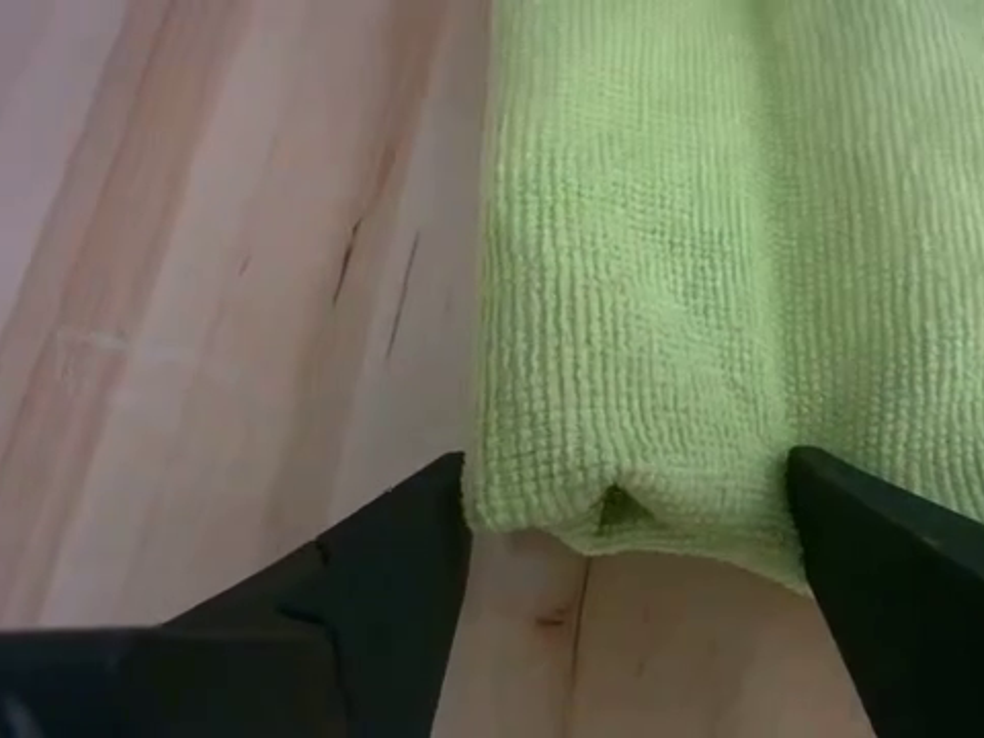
[request] Tell me the horizontal and vertical moves to align the end effector with the lime green towel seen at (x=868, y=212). (in millimetres)
[reply] right: 41 millimetres / up: 39 millimetres
[request] How much more forward travel do the fingers need to be level with the lime green towel? (in millimetres)
[reply] approximately 27 millimetres
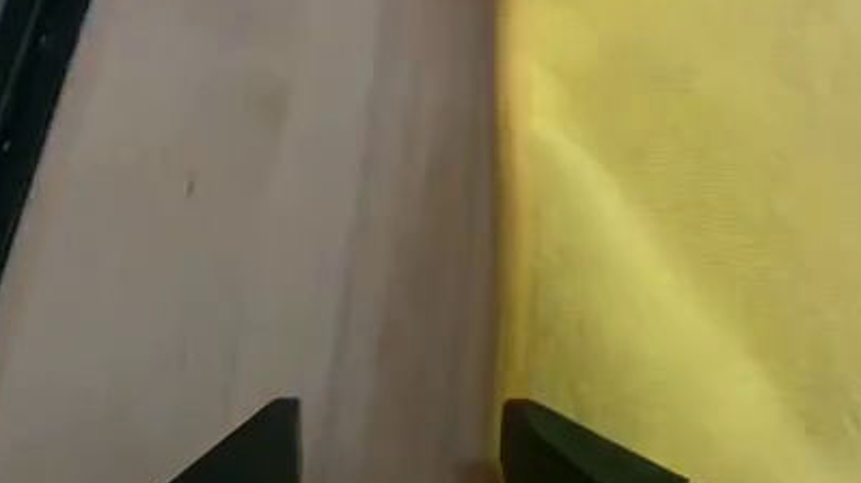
[request] Tell me the horizontal and vertical moves to align the end effector with the yellow towel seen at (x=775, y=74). (in millimetres)
[reply] right: 81 millimetres / up: 50 millimetres
[request] How much more forward travel do the fingers need to be level with the yellow towel? (in millimetres)
[reply] approximately 64 millimetres
